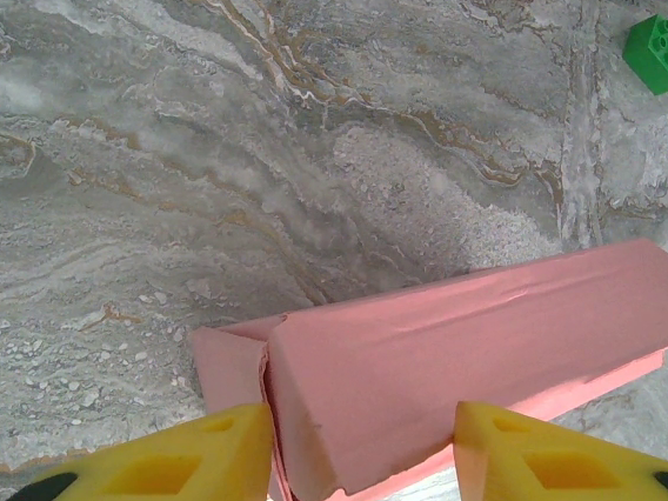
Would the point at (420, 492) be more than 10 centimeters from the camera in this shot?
Yes.

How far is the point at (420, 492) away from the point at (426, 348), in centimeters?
16.7 centimeters.

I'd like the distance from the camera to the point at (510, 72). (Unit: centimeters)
28.2 centimeters.

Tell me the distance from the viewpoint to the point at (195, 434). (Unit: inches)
3.0 inches.

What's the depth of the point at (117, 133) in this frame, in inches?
7.3 inches.

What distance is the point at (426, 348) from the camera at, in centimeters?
11.0 centimeters.

